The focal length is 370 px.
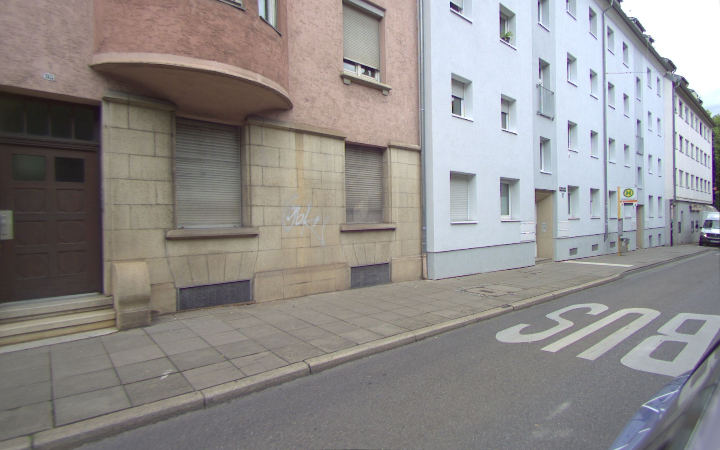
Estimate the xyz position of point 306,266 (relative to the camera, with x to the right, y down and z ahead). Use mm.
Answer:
(-1001, 917, 7696)

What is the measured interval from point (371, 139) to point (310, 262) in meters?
3.26

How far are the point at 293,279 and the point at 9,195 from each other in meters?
4.45

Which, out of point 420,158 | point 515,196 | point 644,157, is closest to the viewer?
point 420,158

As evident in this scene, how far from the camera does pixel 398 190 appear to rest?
9.59 m

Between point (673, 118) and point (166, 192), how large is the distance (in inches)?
1399

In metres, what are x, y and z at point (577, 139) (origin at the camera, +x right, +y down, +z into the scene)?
(10.00, -3.51, 16.75)

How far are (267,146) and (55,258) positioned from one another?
12.2 feet

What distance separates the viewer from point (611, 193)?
19.4 m

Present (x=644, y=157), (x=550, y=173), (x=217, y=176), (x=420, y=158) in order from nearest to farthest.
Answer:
(x=217, y=176)
(x=420, y=158)
(x=550, y=173)
(x=644, y=157)

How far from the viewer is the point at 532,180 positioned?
13539mm

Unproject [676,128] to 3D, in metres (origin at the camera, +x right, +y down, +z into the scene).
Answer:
(24.12, -6.67, 27.96)

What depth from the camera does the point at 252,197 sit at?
698 cm

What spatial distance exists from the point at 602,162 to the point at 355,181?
15.8 metres

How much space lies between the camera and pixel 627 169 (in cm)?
2132

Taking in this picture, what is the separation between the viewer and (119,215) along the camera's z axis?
5.60m

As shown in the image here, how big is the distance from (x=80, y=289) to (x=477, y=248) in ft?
31.7

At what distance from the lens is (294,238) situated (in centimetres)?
758

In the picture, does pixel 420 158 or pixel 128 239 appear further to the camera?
pixel 420 158

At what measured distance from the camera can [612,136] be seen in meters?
19.8

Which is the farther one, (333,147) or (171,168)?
(333,147)

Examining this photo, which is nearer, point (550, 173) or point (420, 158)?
point (420, 158)

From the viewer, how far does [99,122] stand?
5.71 meters
